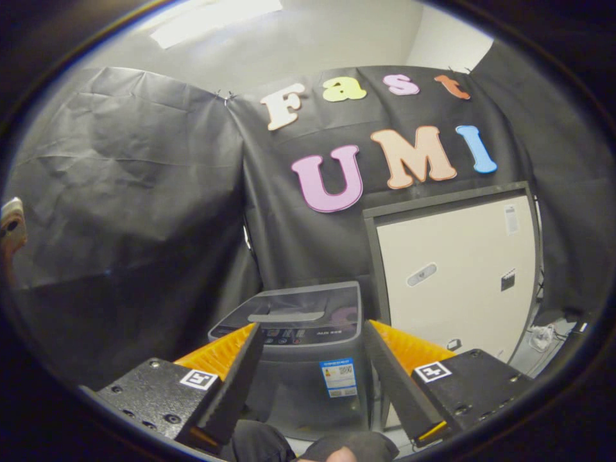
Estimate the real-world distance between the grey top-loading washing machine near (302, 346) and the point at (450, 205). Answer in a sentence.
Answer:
The 3D distance between the grey top-loading washing machine near (302, 346) and the point at (450, 205) comes to 36.1 centimeters.
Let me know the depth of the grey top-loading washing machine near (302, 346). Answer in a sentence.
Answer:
Seen from the camera, the grey top-loading washing machine near (302, 346) lies at a depth of 32.3 centimeters.
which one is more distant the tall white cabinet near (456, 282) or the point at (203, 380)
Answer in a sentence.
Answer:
Between the point at (203, 380) and the tall white cabinet near (456, 282), the one that lies farther from the camera is the tall white cabinet near (456, 282).
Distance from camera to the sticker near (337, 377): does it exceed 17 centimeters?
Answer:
yes
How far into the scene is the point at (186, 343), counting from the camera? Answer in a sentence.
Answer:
From the viewpoint of this photo, the point at (186, 343) is 50.0 centimeters away.
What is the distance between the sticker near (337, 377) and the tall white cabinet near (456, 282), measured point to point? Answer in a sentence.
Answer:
The straight-line distance between the sticker near (337, 377) and the tall white cabinet near (456, 282) is 25.6 centimeters.
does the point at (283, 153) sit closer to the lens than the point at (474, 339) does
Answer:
no
